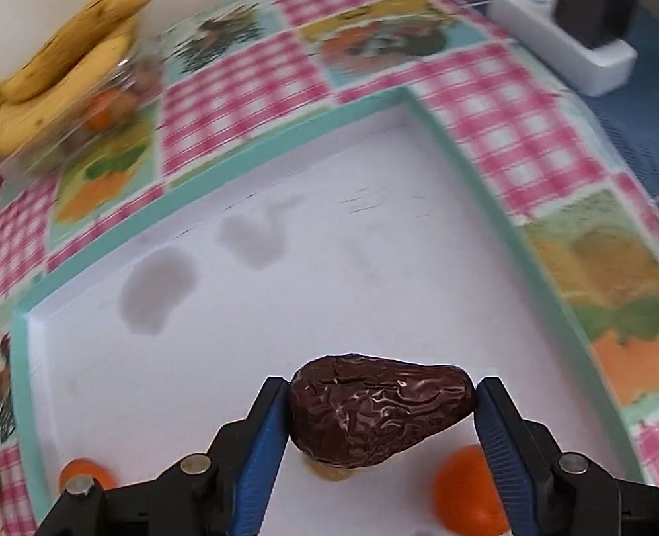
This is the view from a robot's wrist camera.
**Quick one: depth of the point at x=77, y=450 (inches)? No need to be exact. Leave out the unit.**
8

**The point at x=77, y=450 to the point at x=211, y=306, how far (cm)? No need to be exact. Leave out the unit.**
13

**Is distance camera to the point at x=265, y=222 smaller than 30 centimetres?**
yes

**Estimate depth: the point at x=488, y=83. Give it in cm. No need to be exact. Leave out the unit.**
22

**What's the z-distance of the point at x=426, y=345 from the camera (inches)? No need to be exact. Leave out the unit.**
7

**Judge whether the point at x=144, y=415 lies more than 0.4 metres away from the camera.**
no

